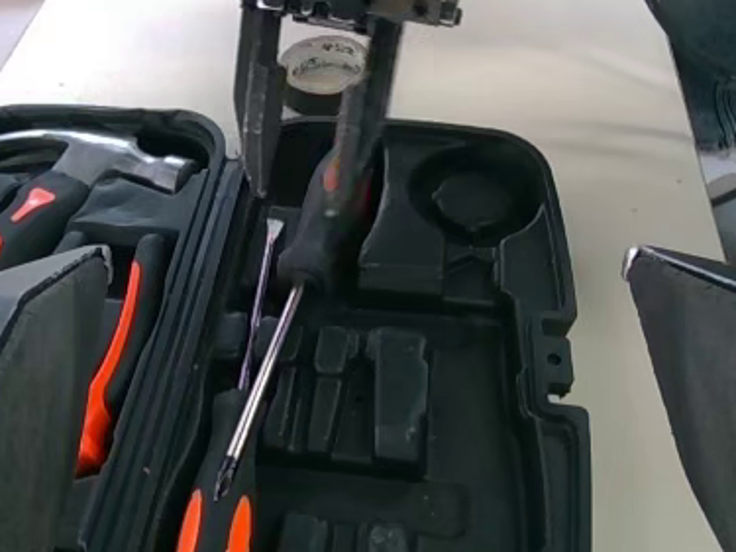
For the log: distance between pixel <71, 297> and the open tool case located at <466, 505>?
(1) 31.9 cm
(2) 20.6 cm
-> 2
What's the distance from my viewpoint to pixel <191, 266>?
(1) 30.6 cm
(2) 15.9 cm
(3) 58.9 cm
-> 1
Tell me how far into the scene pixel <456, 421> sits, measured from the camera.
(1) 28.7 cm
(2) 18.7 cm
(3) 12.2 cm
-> 1
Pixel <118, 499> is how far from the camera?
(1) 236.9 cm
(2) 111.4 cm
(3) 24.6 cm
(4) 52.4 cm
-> 3
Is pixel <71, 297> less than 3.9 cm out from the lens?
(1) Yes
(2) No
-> 2
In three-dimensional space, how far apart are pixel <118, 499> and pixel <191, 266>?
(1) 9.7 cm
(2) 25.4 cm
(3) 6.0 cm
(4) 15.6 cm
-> 1
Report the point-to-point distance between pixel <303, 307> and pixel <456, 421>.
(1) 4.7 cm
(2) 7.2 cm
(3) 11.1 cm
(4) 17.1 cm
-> 2
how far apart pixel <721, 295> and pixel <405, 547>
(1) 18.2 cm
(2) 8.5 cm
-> 1
